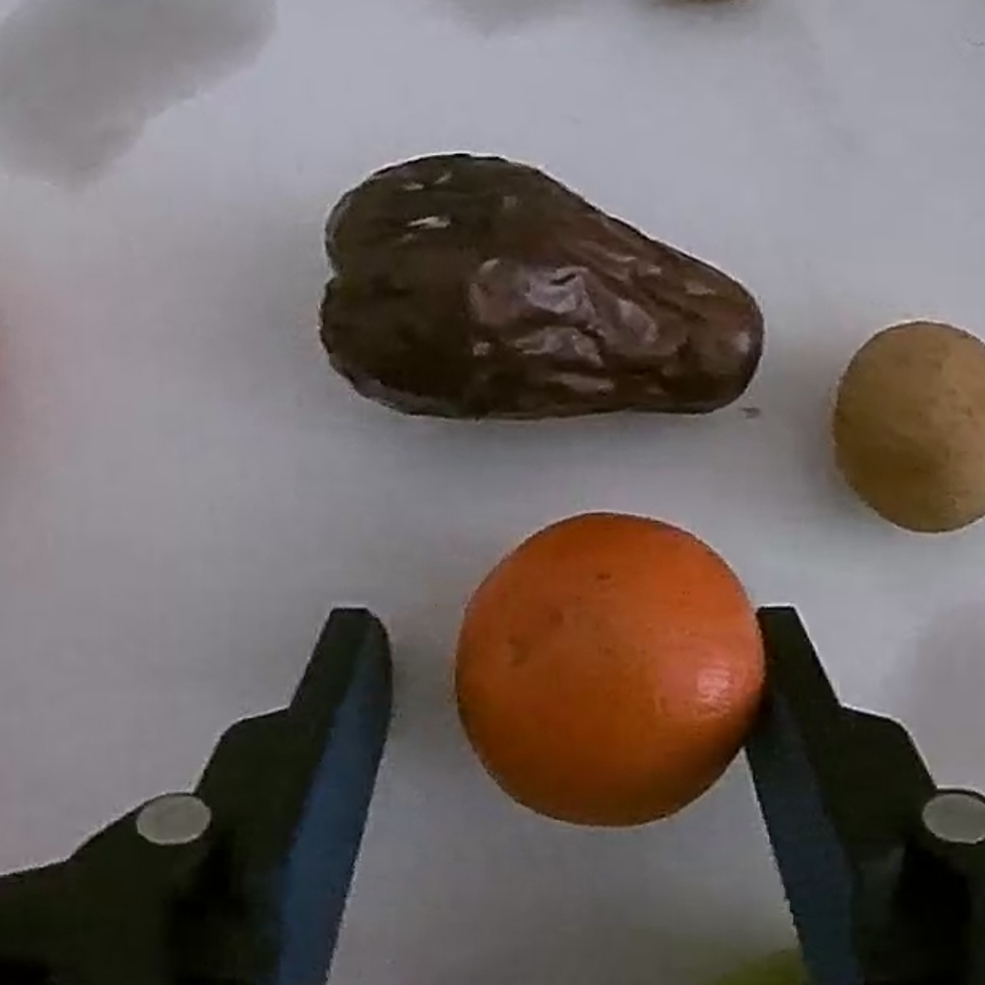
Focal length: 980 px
Moving the dark avocado only sideways to close the gap with the round brown fruit near 929,426, does it go right or left?
=> right
If the dark avocado and the round brown fruit near 929,426 were both pushed leftward across the camera's view, which of the dark avocado or the round brown fruit near 929,426 would be in the lead?
=> the dark avocado
